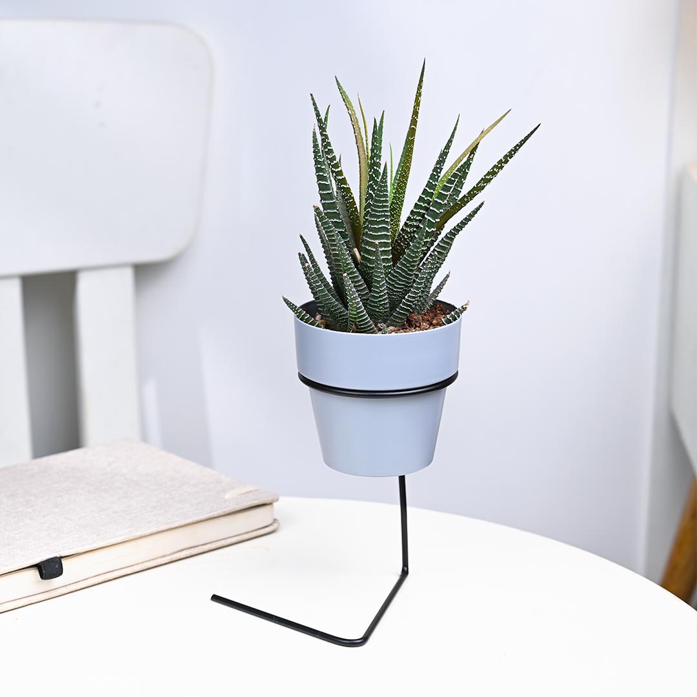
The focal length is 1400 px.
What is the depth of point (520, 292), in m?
1.416
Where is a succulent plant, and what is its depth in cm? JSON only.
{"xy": [377, 228], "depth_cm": 76.5}
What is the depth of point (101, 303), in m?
1.211
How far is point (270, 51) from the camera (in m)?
1.265
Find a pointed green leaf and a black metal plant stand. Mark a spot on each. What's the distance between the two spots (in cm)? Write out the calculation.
Pointed green leaf: at (405, 164), depth: about 81.6 cm
Black metal plant stand: at (324, 634), depth: about 79.1 cm
Difference in the image plane: about 27.2 cm
Depth difference = 81.6 - 79.1 = 2.5 cm
Total distance = sqrt(difference in the image plane^2 + depth difference^2) = sqrt(27.2^2 + 2.5^2) = 27.3 cm
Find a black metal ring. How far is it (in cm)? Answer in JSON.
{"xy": [377, 392], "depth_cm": 77.1}
